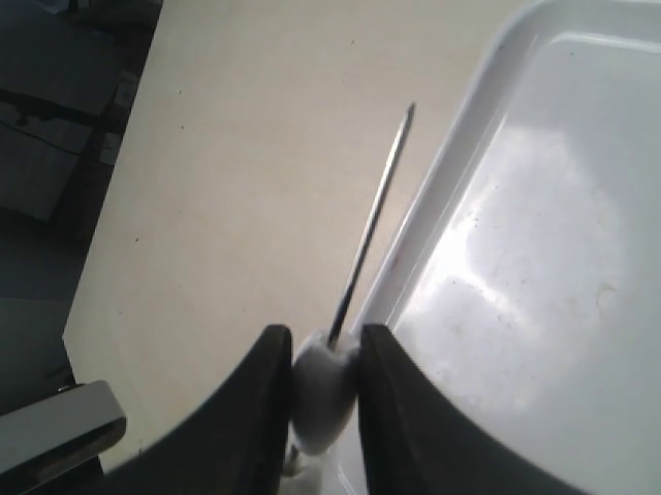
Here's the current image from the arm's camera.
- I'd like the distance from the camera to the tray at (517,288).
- About 201mm
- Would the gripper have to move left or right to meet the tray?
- Right
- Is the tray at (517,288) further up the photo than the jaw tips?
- Yes
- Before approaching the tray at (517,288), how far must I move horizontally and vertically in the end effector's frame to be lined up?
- 75mm to the right, 21mm down
